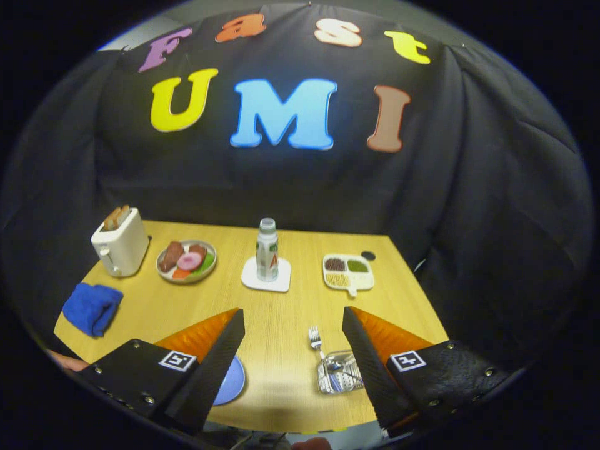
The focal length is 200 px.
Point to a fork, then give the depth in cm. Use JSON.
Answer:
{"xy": [316, 339], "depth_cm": 34.6}

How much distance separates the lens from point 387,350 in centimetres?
7.7

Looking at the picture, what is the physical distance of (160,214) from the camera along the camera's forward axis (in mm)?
731

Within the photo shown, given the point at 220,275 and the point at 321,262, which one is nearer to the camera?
the point at 220,275

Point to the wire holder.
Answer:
(339, 374)

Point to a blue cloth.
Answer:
[92, 307]

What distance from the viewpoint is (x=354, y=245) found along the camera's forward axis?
2.537 ft

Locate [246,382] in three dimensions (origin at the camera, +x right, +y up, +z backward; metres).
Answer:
(-0.099, -0.333, -0.259)

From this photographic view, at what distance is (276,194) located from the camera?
69.2cm

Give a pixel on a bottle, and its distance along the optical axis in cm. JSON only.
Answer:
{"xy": [267, 250], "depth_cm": 48.0}

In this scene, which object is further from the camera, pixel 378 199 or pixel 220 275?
pixel 378 199

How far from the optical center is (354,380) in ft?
0.871

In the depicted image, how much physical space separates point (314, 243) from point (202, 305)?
47.2cm

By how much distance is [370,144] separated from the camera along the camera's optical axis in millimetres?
584

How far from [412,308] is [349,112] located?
0.684m

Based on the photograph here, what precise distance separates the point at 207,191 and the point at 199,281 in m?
0.370

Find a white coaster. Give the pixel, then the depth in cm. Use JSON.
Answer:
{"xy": [275, 284], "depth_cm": 53.9}

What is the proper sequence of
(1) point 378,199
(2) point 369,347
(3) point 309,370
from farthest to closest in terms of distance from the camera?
(1) point 378,199 > (3) point 309,370 > (2) point 369,347

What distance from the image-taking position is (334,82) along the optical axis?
46.8cm

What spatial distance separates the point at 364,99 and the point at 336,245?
604 millimetres

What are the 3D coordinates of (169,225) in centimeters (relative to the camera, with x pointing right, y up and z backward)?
(-56.4, 0.4, -75.6)

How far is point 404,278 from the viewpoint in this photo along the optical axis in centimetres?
60.2

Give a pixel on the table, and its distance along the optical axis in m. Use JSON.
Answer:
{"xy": [280, 312], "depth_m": 0.456}
